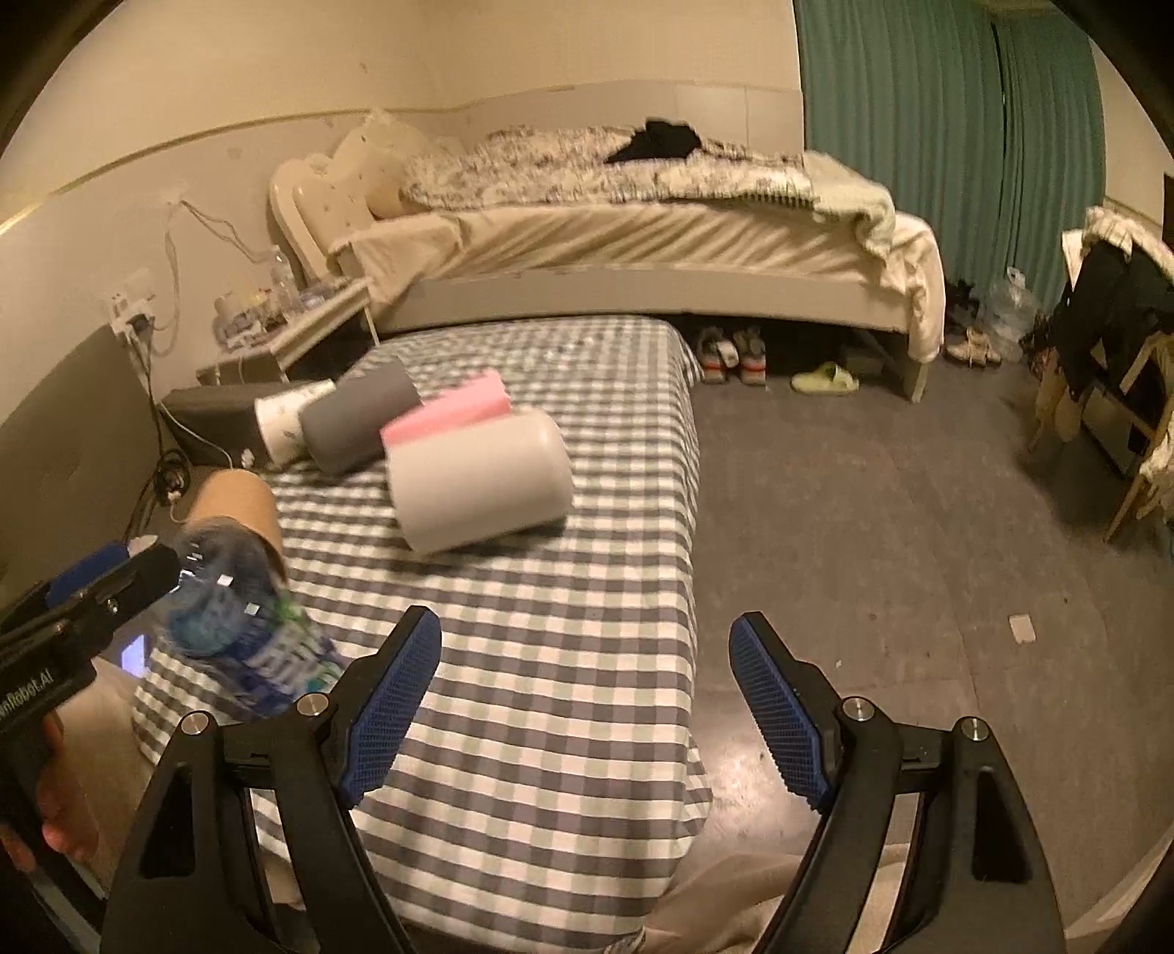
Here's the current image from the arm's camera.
**Compared with the brown paper cup at <238, 494>, is the white cylinder at <491, 478> on the right or the left in the picture?**
Right.

**Would a 5 inches gap between the fingers be too small for the white cylinder at <491, 478>? (Y/N)**
N.

**Without touching the camera, which way should the grey cylinder at <340, 425> be moved sideways so that it's centred horizontally in the frame?**
Right.

**The pink box at <483, 398> stays put; if you carried the brown paper cup at <238, 494> there, would you move it right or left across the image?**
Right.

